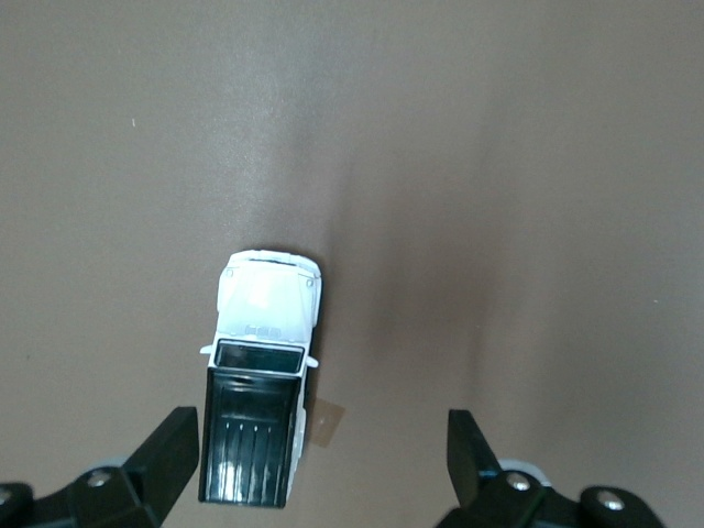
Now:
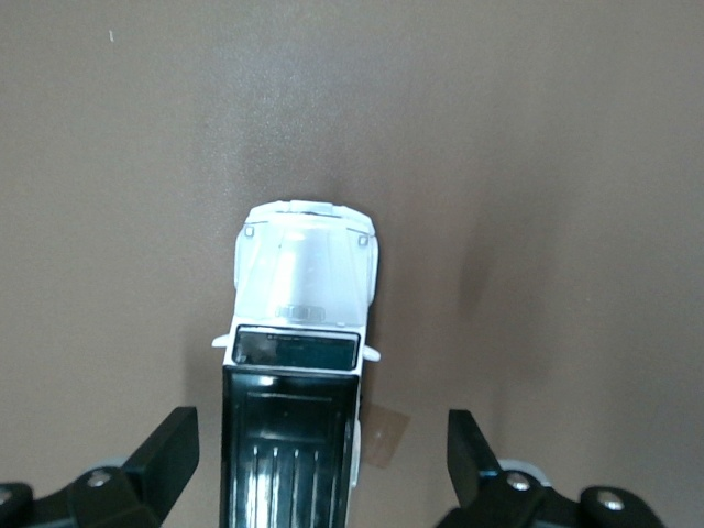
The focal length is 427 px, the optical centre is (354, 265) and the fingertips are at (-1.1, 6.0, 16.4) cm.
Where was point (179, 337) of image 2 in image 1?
[172, 343]
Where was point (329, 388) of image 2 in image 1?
[280, 385]
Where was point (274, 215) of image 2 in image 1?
[248, 262]
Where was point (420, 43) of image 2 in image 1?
[361, 139]
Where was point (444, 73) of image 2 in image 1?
[377, 160]
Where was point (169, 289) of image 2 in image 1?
[167, 307]
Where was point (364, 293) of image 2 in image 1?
[309, 319]
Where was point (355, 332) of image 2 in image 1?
[301, 346]
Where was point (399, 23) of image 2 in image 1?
[346, 125]
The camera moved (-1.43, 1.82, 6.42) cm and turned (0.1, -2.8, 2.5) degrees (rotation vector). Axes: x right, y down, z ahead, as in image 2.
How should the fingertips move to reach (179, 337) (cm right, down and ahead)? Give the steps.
In image 1: (172, 343)
Lens distortion: small
Without the rotation = (172, 343) rotated by (-0.1, 2.8, -2.5) degrees = (200, 350)
Parallax in x = 200 - 179 = 21 px
Pixels from centre = 200 - 354 = -154 px
Depth = (focal length · move right - pixels from centre · move ahead) / parallax = (427 · (-1.43) - (-154) · 6.42) / 21 = (-610.61 - (-988.68)) / 21 = 378.07 / 21 = 18.0 cm
Right of the camera = (x - centre x) · depth / focal length = (179 - 354) · 18.0 / 427 = -7.4 cm
Down from the camera = (y - centre y) · depth / focal length = (337 - 265) · 18.0 / 427 = 3.0 cm
From the fingertips = (right, down, depth) - fingertips = (-7.4, 3.0, 18.0) - (-1.1, 6.0, 16.4) = (-6.3, -3.0, 1.6) cm
If I closed now, would that point be between the fingertips? no
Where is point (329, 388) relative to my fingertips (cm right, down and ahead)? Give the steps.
In image 1: (280, 385)
Lens distortion: small
Without the rotation = (280, 385) rotated by (-0.1, 2.8, -2.5) degrees = (307, 388)
Parallax in x = 307 - 329 = -22 px
Pixels from centre = 307 - 354 = -47 px
Depth = (focal length · move right - pixels from centre · move ahead) / parallax = (427 · (-1.43) - (-47) · 6.42) / (-22) = (-610.61 - (-301.74)) / (-22) = -308.87 / (-22) = 14.0 cm
Right of the camera = (x - centre x) · depth / focal length = (329 - 354) · 14.0 / 427 = -0.8 cm
Down from the camera = (y - centre y) · depth / focal length = (388 - 265) · 14.0 / 427 = 4.0 cm
From the fingertips = (right, down, depth) - fingertips = (-0.8, 4.0, 14.0) - (-1.1, 6.0, 16.4) = (0.3, -2.0, -2.4) cm
If I closed now, would that point be between the fingertips? no
